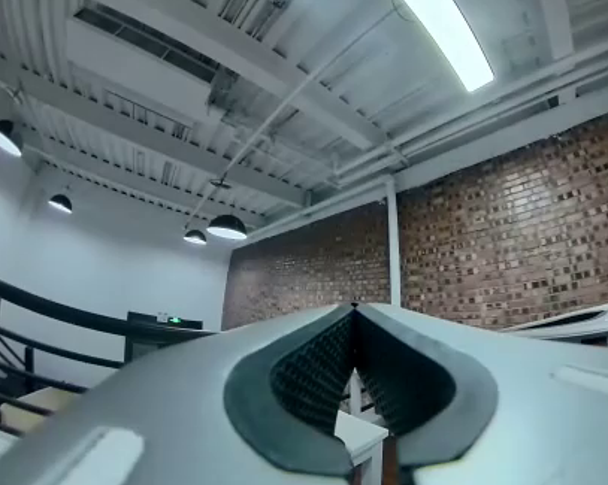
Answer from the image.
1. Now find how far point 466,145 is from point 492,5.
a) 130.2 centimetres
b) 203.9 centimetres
a
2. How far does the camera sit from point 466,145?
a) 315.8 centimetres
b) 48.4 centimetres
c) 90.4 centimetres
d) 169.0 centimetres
d
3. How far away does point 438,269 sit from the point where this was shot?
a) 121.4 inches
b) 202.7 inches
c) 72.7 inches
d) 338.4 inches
c
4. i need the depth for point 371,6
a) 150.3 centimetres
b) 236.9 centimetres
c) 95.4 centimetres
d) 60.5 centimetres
c
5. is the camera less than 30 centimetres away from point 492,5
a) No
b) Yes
a
